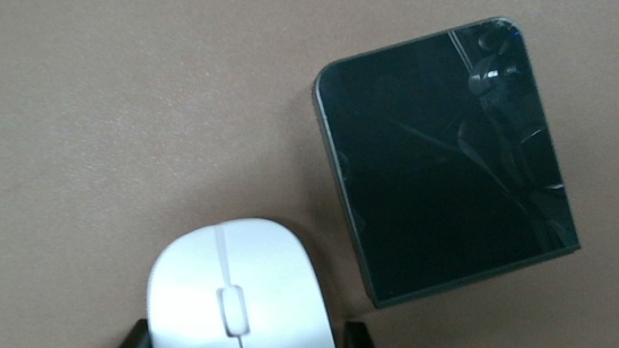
Suppose the white mouse and the black phone trade spots. Would the white mouse then be the one farther right in the image?
A. no B. yes
B.
Tap the black phone on its side farthest from the white mouse. Does it scoot left or right as the camera sees it?
A. right B. left
B.
Trimming the image from the bottom edge upward, which of the white mouse or the black phone stays visible longer?
A. the black phone B. the white mouse
A.
